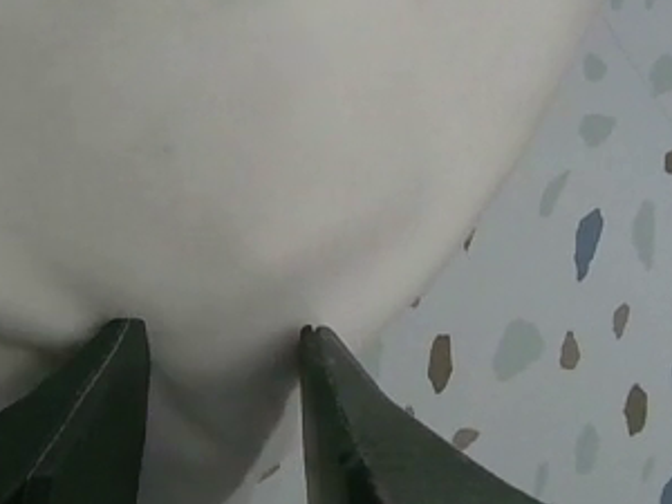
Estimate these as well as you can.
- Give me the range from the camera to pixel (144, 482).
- 15.8 centimeters
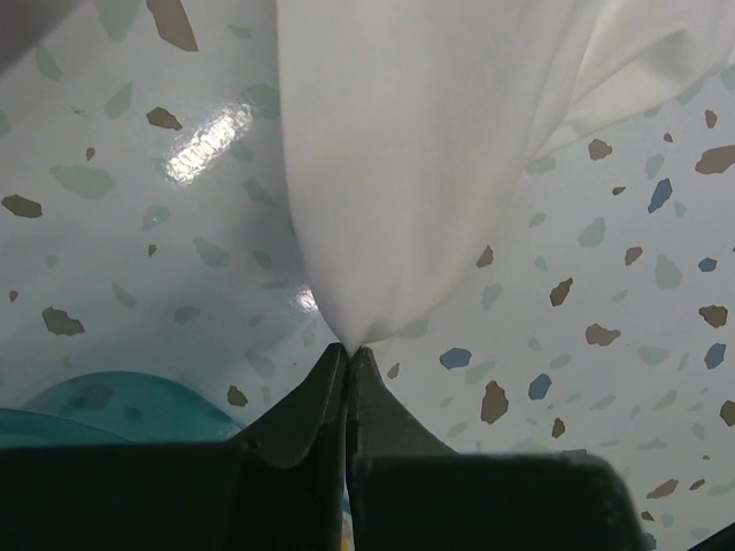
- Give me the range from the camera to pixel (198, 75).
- 16.3 centimeters
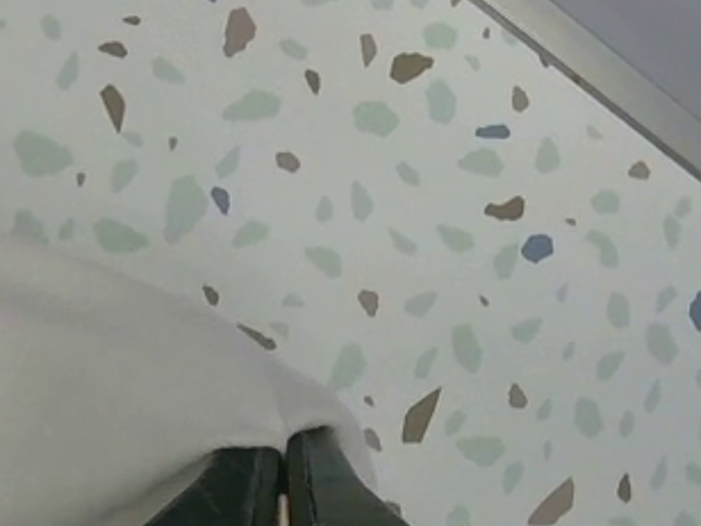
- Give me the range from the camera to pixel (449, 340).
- 38.1 centimeters
